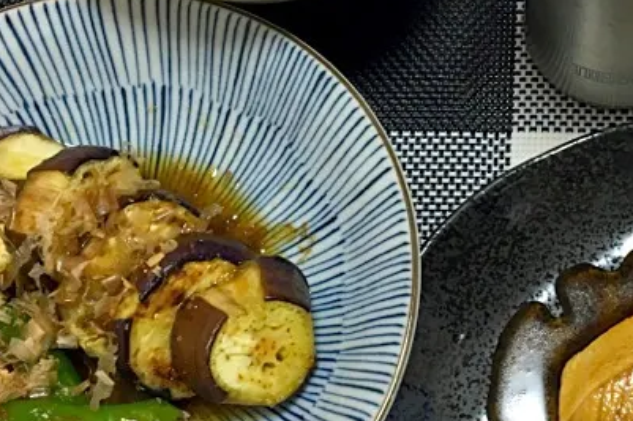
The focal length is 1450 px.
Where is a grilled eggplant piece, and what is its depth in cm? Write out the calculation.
Pixel: (166, 306)
Edge pixels: (134, 379), (210, 237)
Span in the image = √((210 - 134)² + (379 - 237)²) = 161 px
Actual span ≈ 4.2 cm
Depth = focal length · actual span / span in the image = 1450 · 4.2 / 161 = 37.8 cm
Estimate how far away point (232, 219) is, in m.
0.412
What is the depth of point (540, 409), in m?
0.397
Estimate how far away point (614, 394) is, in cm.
38.7
